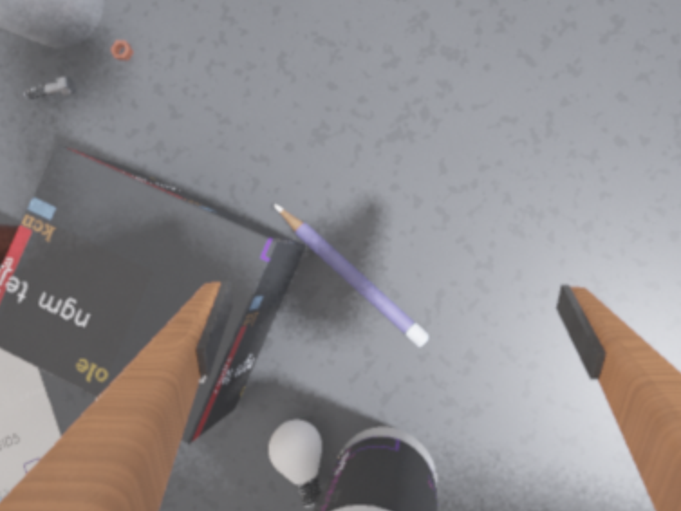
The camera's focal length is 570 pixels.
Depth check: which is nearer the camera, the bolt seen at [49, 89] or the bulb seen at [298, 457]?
bulb
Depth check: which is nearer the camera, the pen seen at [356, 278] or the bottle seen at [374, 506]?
bottle
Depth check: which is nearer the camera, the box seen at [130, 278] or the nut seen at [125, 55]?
box
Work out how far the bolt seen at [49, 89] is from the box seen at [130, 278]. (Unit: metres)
0.142
